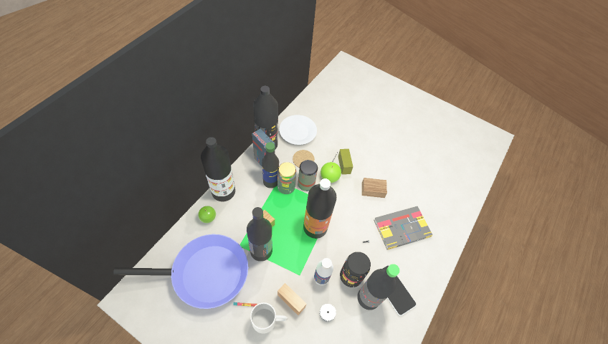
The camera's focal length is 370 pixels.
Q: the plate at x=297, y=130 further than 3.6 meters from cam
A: No
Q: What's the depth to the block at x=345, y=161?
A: It's roughly 1.41 meters from the lens.
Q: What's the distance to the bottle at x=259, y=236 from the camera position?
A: I'd estimate 1.07 meters.
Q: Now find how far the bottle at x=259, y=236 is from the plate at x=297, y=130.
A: They're about 0.60 meters apart.
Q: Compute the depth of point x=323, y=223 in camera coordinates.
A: I'd say 1.19 meters.
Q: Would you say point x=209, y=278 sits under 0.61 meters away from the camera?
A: No
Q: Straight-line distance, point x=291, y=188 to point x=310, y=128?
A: I'd say 0.32 meters.
